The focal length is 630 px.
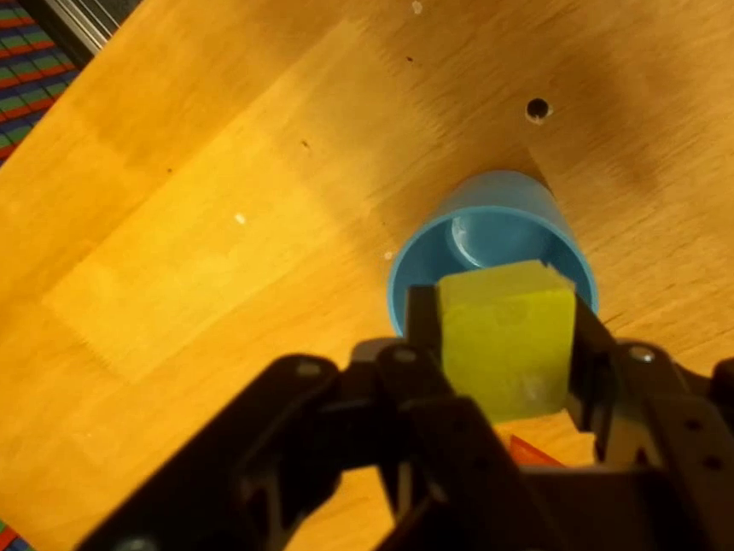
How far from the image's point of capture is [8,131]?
833mm

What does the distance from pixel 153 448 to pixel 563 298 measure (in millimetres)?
424

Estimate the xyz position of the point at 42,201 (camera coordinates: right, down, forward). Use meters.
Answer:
(-0.206, -0.047, 0.404)

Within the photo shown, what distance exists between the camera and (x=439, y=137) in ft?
1.01

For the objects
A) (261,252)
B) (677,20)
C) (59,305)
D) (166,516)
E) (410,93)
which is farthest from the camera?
(59,305)

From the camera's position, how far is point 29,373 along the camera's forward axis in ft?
1.58

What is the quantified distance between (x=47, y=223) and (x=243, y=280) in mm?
136

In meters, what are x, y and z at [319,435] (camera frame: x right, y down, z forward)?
(-0.009, 0.029, 0.115)

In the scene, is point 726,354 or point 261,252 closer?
point 726,354

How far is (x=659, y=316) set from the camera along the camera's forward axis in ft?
1.03

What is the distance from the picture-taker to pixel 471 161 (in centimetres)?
30.9

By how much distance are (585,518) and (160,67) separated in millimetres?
328

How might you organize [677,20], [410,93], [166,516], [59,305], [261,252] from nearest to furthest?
1. [166,516]
2. [677,20]
3. [410,93]
4. [261,252]
5. [59,305]

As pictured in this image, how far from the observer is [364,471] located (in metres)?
0.45

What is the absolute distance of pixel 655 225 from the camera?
0.30m

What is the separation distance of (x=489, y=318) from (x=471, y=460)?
0.183ft

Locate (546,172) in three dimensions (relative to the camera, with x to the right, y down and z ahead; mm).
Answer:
(87, -50, 300)

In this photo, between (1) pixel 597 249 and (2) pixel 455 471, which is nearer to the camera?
(2) pixel 455 471

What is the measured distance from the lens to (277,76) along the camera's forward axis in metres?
0.33

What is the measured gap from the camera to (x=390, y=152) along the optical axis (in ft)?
1.06

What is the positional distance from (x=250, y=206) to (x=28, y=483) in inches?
14.07

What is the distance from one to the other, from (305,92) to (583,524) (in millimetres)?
278

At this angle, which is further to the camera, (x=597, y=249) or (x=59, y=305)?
(x=59, y=305)
